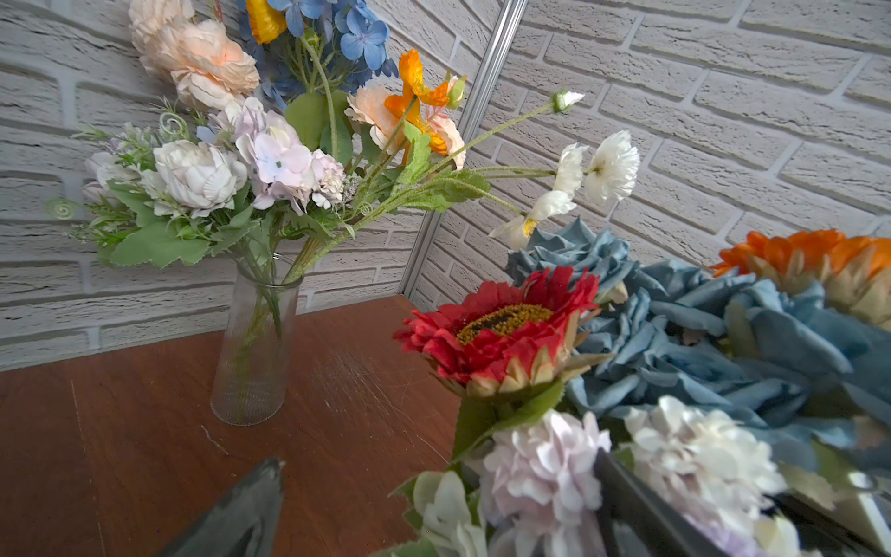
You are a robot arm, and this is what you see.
> Would you say the vase is left or right of the gripper?
left
> Tool tip moves 16 cm along its heading. Still short of the vase afterwards? True or false?
true
